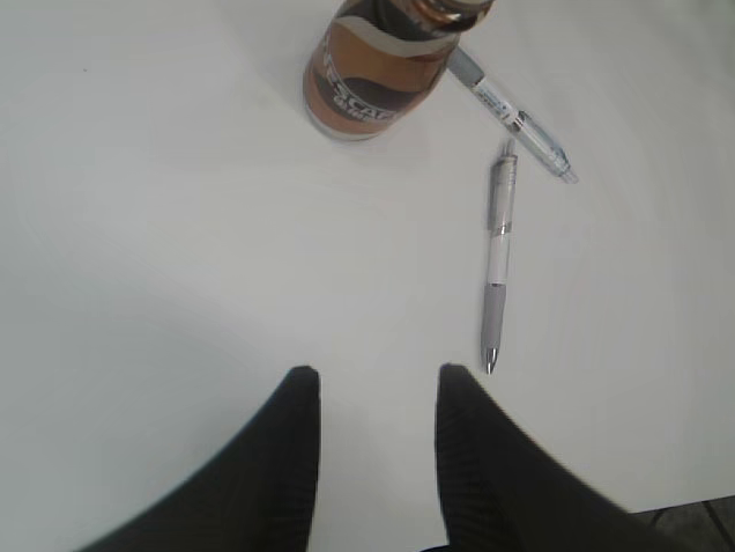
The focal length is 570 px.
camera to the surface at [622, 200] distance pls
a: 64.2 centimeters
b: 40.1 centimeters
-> b
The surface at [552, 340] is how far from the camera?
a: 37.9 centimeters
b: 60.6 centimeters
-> a
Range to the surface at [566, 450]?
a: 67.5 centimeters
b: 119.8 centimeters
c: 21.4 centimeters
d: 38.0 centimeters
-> d
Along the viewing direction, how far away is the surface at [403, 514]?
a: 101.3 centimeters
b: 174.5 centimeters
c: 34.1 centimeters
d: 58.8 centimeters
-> c
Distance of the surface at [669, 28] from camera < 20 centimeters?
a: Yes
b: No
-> b
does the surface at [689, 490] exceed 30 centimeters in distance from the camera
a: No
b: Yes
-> b
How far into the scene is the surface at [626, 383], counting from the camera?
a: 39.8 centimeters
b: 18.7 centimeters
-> a
